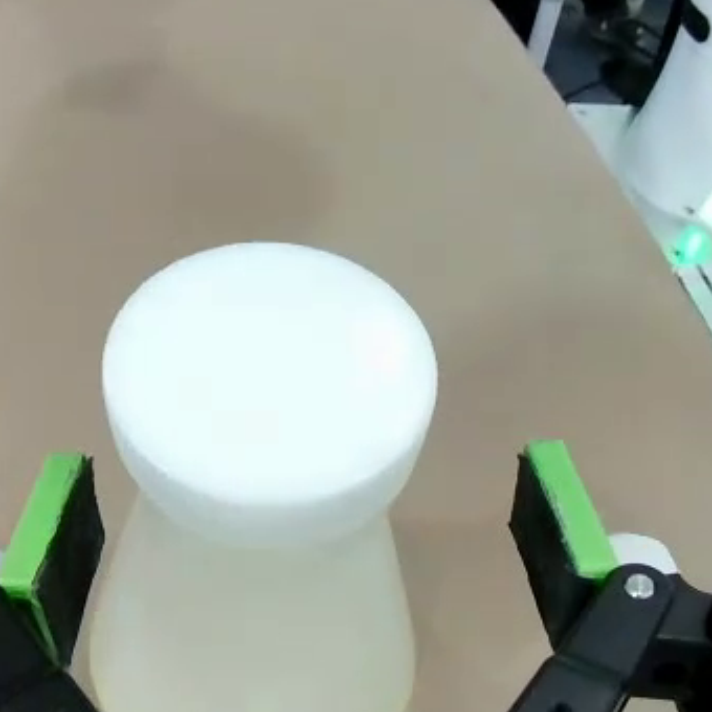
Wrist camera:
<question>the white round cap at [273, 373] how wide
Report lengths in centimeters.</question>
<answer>4.8</answer>
